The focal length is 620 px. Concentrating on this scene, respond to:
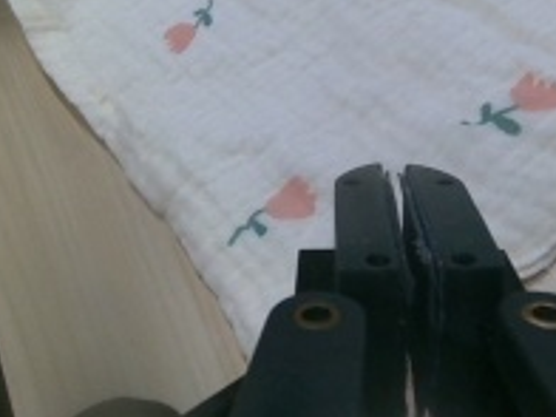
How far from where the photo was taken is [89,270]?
19.6 cm

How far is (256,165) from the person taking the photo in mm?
194

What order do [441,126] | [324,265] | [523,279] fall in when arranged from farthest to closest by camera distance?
[441,126] → [523,279] → [324,265]

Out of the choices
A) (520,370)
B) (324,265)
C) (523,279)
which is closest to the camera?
(520,370)

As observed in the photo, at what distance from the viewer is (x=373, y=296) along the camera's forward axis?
0.256ft

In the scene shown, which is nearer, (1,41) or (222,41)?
(222,41)

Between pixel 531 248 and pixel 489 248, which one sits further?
pixel 531 248

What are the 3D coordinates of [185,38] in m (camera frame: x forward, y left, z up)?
(0.244, 0.036, 0.067)

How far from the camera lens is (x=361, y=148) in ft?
0.592

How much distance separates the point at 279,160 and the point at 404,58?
5.1 cm

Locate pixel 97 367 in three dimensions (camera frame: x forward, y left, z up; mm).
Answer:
(175, 48, -43)

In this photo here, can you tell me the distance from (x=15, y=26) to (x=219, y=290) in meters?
0.204

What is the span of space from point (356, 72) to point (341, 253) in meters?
0.127

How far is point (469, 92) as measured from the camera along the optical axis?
0.578 ft

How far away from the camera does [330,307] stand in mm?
72

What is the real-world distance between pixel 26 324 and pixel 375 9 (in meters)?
0.150

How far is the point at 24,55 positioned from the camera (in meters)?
0.287

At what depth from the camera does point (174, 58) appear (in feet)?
0.789

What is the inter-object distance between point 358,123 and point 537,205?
61 millimetres

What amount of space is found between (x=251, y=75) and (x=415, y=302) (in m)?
0.150

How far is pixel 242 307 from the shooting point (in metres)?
0.165

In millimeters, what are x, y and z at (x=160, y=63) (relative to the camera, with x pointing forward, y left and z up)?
(242, 45, 56)

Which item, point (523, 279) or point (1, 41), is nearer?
point (523, 279)
